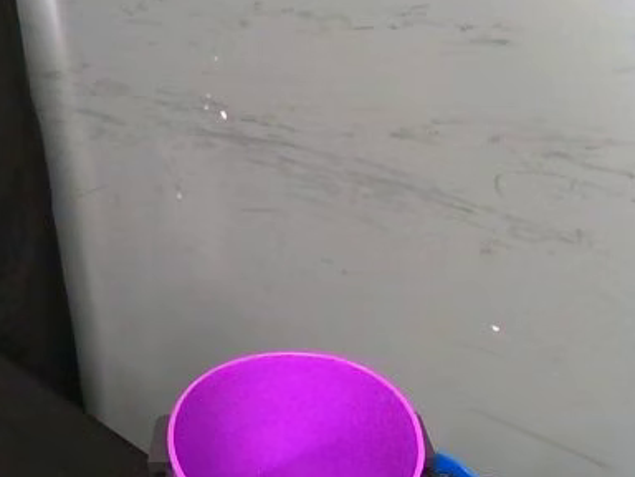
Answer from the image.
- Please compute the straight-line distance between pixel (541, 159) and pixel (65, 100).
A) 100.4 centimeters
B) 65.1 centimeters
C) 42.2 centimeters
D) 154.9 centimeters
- B) 65.1 centimeters
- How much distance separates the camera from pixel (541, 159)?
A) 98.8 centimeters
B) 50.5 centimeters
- B) 50.5 centimeters
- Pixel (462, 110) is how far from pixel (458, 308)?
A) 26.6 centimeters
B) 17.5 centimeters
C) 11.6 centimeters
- B) 17.5 centimeters
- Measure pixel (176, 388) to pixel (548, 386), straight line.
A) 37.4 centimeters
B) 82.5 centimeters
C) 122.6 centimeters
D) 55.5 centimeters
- D) 55.5 centimeters
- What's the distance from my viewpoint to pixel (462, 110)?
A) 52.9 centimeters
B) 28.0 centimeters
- A) 52.9 centimeters
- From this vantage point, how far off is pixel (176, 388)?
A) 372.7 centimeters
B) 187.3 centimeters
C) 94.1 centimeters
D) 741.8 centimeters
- C) 94.1 centimeters
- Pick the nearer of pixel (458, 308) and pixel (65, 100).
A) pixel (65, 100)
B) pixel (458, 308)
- B) pixel (458, 308)
